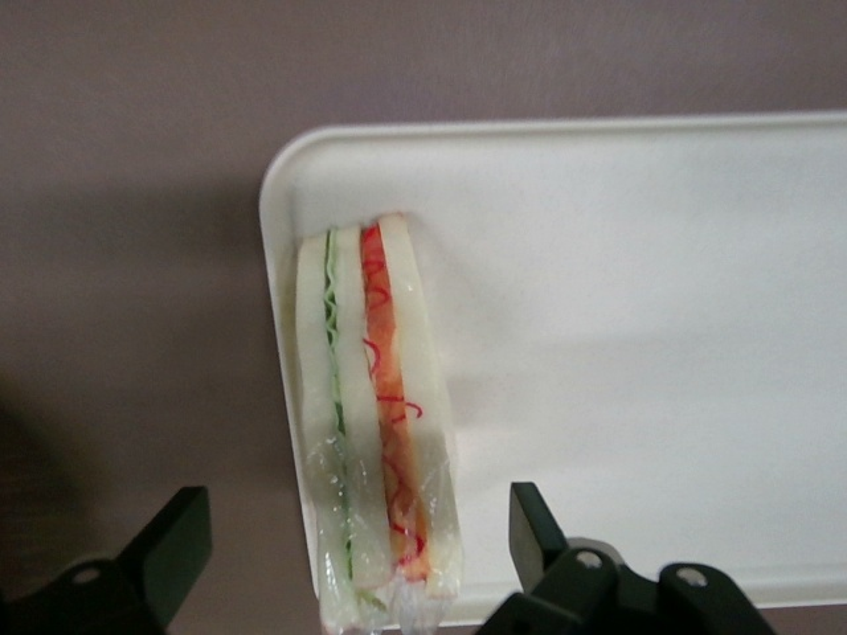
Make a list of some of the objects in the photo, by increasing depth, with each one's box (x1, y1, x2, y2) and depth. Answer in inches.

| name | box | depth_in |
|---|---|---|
| wrapped sandwich | [295, 213, 462, 635] | 6.8 |
| white tray | [261, 114, 847, 623] | 9.6 |

